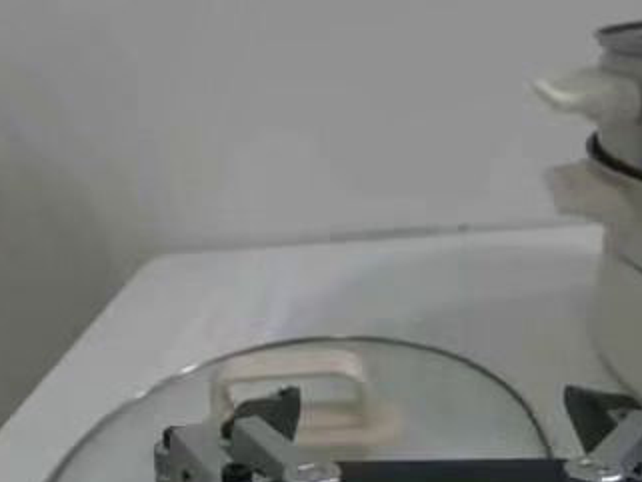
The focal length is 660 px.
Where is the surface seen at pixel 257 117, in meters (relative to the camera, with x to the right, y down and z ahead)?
(-0.063, -0.127, 0.689)

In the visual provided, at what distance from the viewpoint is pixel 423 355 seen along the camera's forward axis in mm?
469

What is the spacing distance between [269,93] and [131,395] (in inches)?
13.17

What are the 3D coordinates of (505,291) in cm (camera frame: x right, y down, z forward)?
(16.2, 4.4, 56.3)

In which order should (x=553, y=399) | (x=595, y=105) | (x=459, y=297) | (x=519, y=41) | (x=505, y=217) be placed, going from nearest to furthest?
(x=595, y=105) → (x=553, y=399) → (x=459, y=297) → (x=519, y=41) → (x=505, y=217)

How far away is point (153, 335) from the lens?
56.4 cm

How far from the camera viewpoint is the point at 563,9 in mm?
619

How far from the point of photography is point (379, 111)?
0.673 metres

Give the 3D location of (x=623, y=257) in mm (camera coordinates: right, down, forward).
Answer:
(179, 9, 370)

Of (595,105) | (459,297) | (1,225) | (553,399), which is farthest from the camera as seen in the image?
(1,225)

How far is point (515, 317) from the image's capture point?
1.688ft

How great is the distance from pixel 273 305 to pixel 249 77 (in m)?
0.239

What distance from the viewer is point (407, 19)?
2.097 ft

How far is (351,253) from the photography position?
0.689m

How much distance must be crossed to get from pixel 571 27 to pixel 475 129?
0.136 meters

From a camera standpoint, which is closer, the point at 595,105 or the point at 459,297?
the point at 595,105

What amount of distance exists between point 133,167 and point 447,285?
35.7cm

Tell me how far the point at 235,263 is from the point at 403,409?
1.063 feet

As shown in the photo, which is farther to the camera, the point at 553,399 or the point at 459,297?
the point at 459,297

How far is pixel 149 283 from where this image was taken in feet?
2.212

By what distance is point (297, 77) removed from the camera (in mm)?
670

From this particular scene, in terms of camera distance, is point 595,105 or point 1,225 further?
point 1,225

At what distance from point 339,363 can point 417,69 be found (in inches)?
15.56
